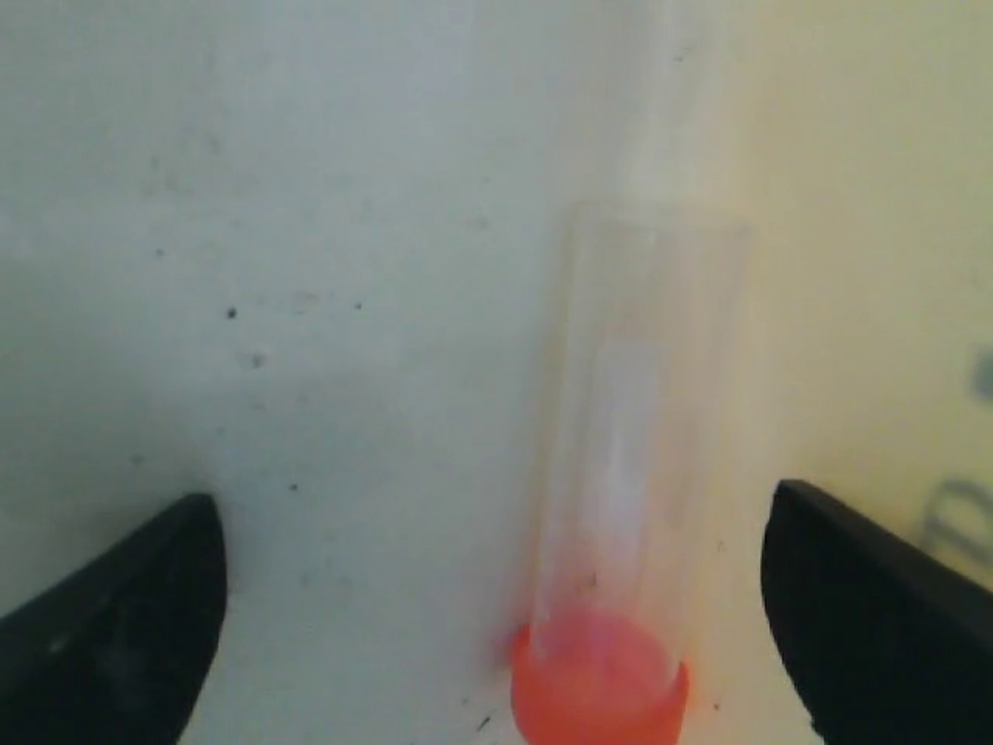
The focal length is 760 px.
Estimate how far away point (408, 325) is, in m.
0.124
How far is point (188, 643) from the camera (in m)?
0.106
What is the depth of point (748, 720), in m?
0.142
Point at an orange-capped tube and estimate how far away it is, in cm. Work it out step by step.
Pixel: (601, 679)
Endpoints: (548, 468), (706, 490)
Apparent size = sqrt((706 - 548)**2 + (490 - 468)**2) = 160 px
Actual size ~ 3.1 cm
Distance from the camera = focal length * actual size / apparent size = 760 * 3.1 / 160 = 14.7 cm
